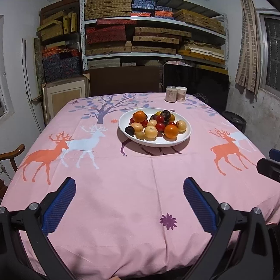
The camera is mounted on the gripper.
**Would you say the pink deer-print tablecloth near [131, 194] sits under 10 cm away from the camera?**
Nope.

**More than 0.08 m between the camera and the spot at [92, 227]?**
Yep.

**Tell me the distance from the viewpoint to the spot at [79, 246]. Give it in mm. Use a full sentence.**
The camera is separated from the spot at [79, 246] by 152 mm.

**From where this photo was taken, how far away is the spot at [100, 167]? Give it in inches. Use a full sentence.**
The estimated depth of the spot at [100, 167] from the camera is 12.6 in.

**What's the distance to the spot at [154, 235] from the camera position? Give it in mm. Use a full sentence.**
Measured from the camera, the spot at [154, 235] is 185 mm away.

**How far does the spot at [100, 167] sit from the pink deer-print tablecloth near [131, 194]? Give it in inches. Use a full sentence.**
In the real scene, the pink deer-print tablecloth near [131, 194] and the spot at [100, 167] are separated by 4.3 in, point to point.

